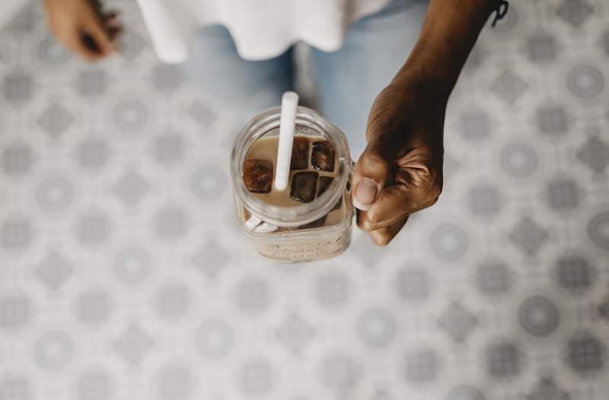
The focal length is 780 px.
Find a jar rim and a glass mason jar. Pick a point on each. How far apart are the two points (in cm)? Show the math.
Jar rim: at (302, 209), depth ≈ 47.0 cm
Glass mason jar: at (302, 217), depth ≈ 47.7 cm
Gap in the image plane ≈ 0.5 cm
Depth gap = 47.7 − 47.0 = 0.7 cm
Distance = √(gap in the image plane² + depth gap²) = √(0.5² + 0.7²) = 0.9 cm
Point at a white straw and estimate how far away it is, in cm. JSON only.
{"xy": [285, 139], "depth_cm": 44.8}
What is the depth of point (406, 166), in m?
0.53
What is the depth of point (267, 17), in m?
0.57
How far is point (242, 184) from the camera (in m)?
0.48
